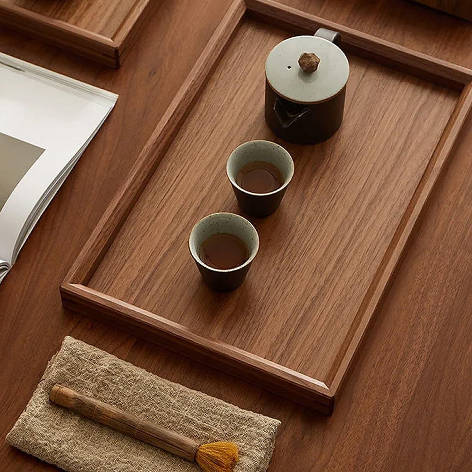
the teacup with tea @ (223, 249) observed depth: 1.49 metres
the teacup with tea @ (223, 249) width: 0.07 metres
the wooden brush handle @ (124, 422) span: 0.16 metres
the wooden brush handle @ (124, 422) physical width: 0.02 metres
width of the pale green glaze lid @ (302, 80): 0.09 metres
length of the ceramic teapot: 0.13 metres
